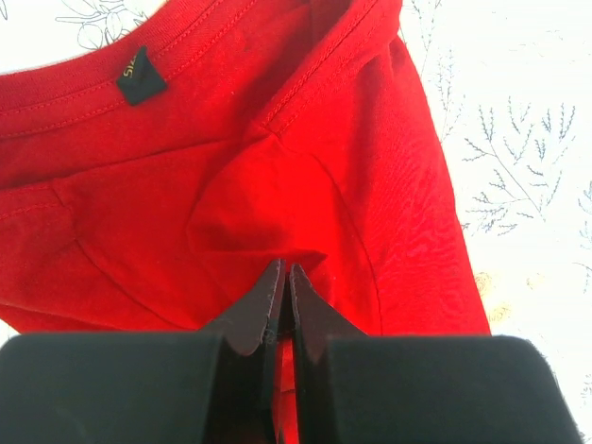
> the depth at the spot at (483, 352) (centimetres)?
I'd estimate 3.3 centimetres.
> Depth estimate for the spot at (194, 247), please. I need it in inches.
Maybe 7.0 inches.
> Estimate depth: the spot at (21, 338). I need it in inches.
1.3 inches from the camera.
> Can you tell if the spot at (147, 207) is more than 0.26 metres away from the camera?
No
